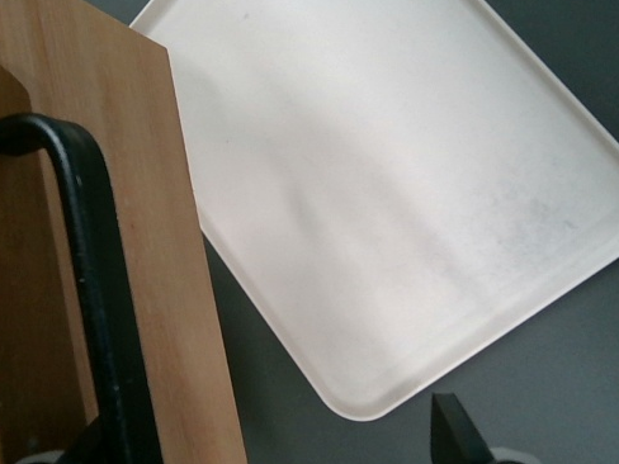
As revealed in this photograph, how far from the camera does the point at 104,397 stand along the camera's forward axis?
11.3 centimetres

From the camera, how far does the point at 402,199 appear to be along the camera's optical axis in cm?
35.6

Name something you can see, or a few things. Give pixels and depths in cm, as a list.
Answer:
- black handle (104, 311): 11.5 cm

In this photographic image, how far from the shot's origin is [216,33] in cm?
40.3

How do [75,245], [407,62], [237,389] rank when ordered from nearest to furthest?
1. [75,245]
2. [407,62]
3. [237,389]

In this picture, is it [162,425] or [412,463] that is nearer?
[162,425]

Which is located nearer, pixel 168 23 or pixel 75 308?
pixel 75 308

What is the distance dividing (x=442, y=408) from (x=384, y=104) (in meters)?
0.272

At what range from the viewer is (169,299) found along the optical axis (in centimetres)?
19.8

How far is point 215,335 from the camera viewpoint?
0.219 meters

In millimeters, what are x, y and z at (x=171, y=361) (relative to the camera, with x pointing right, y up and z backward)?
(-53, -50, -189)

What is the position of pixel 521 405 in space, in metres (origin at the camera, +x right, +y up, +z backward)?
(0.148, -0.120, -0.336)

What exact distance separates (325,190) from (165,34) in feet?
0.651

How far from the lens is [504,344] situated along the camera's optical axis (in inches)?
13.30

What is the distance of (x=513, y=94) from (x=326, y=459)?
308 millimetres

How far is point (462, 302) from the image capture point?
1.133 ft

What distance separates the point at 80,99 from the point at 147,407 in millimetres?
118

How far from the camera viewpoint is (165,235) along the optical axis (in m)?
0.205
